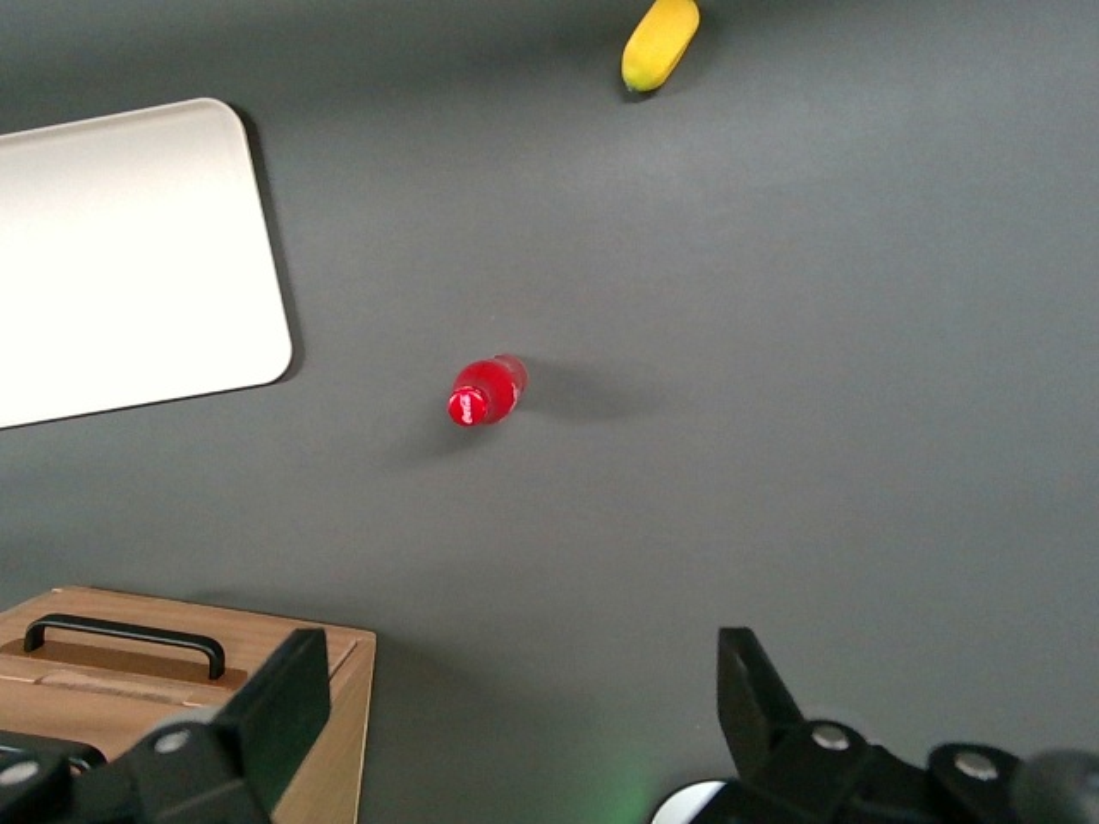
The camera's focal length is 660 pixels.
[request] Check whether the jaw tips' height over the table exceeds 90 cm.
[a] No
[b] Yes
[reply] a
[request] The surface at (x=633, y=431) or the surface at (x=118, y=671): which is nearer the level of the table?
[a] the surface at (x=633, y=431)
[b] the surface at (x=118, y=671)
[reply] a
